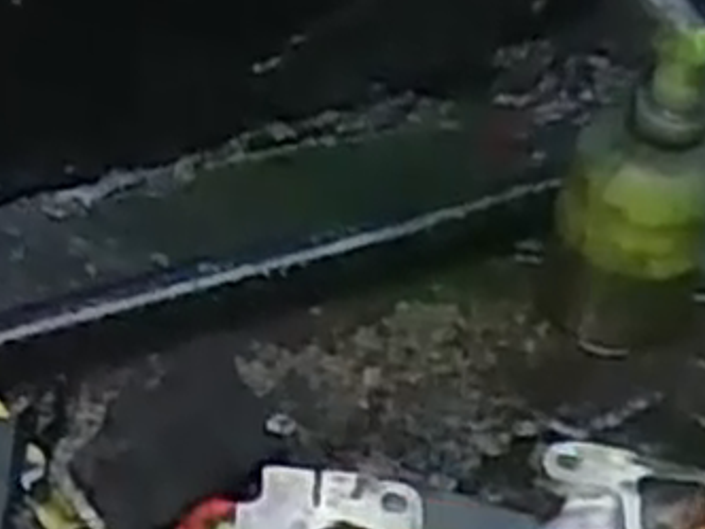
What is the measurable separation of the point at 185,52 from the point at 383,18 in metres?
0.110

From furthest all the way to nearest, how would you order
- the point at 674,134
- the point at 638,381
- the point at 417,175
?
1. the point at 417,175
2. the point at 638,381
3. the point at 674,134

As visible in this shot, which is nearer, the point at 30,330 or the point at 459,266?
the point at 30,330

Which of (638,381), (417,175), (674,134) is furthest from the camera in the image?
(417,175)

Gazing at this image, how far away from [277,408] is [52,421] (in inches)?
3.94

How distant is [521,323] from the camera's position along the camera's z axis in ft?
2.468

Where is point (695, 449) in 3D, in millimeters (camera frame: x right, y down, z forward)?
(148, 80, 710)

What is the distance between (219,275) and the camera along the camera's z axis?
713 mm

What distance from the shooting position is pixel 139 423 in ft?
2.163

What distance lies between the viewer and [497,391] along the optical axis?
28.62 inches

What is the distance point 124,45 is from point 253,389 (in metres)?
0.178

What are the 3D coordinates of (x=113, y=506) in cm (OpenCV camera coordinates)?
(-9.8, 9.9, 64.7)

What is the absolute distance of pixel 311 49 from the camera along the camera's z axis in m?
0.812

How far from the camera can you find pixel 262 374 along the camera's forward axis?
2.374 feet

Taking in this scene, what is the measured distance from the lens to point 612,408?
2.373ft

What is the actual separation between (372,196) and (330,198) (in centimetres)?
2.4

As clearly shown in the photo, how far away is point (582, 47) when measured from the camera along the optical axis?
86.9cm

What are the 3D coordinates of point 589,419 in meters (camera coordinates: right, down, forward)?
(0.104, 0.068, 0.719)

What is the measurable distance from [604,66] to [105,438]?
0.369 metres

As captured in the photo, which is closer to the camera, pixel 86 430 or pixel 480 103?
pixel 86 430

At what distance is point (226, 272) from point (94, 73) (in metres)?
0.125

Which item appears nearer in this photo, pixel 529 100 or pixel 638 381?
pixel 638 381

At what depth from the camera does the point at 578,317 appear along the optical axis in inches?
30.26
